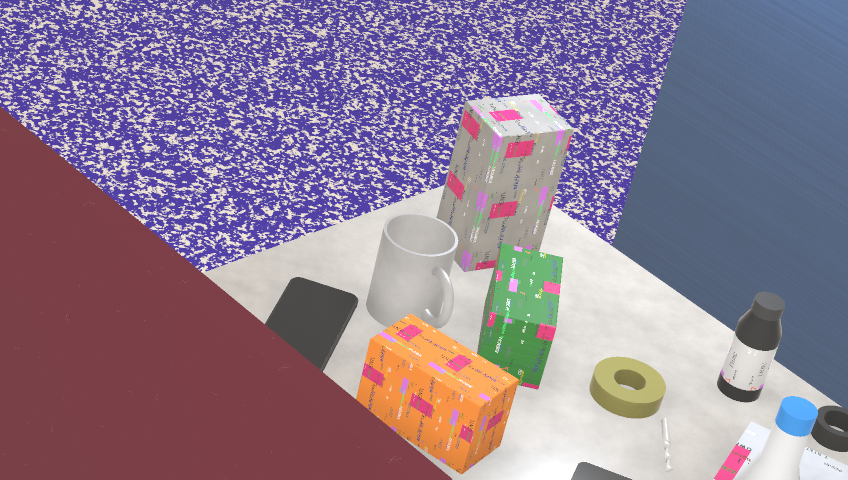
Question: Check whether the distance from the camera to the phone located at (312, 318) is below 3.2 meters. Return a boolean.
Answer: True

Question: Check whether the distance from the camera to the mug located at (413, 271) is below 3.9 meters. Return a boolean.
Answer: True

Question: Check whether the distance from the camera to the point at (608, 391) is below 1 meter. Return a boolean.
Answer: False

Question: Check whether the distance from the camera to the point at (529, 126) is below 1 meter. Return a boolean.
Answer: False

Question: Check whether the distance from the camera to the point at (659, 256) is below 4.9 meters. Return a boolean.
Answer: True

Question: Check whether the distance from the camera to the point at (457, 347) is below 5 meters. Return a boolean.
Answer: True

Question: Distance of the point at (741, 327) from the lens?
Answer: 2.01 meters

Question: What distance separates the point at (447, 240) from the camera?
Answer: 2.03 meters

